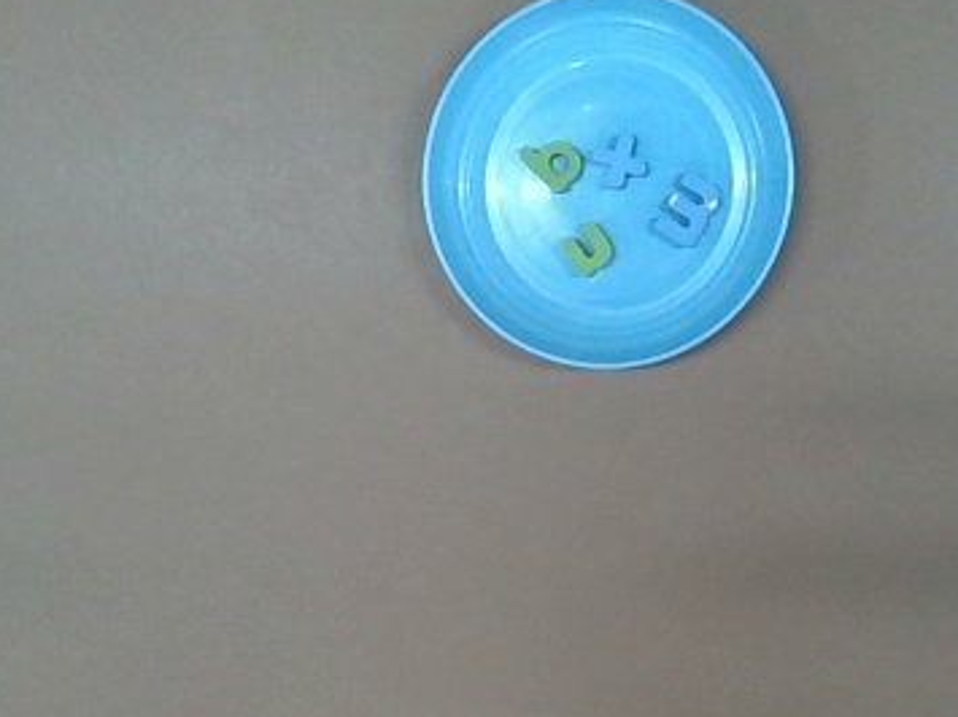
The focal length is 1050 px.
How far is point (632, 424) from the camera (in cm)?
60.9
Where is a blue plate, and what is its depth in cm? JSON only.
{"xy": [608, 152], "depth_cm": 57.5}
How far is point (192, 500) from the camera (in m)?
0.630
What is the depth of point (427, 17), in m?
0.569
